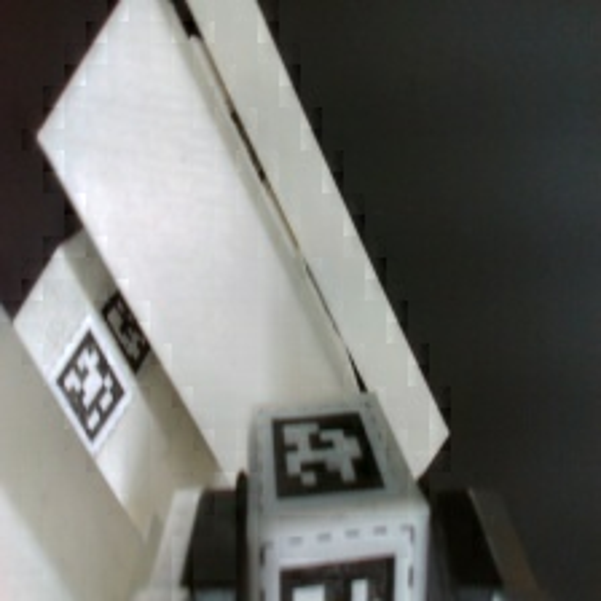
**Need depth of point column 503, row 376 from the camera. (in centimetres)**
Approximately 21.4cm.

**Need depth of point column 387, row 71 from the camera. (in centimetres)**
Approximately 19.5cm.

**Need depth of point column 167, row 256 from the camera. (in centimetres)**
Approximately 10.4cm.

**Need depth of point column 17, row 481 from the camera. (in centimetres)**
Approximately 11.1cm.

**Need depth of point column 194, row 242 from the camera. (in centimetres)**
Approximately 10.3cm.

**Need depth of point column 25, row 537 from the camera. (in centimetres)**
Approximately 10.8cm.

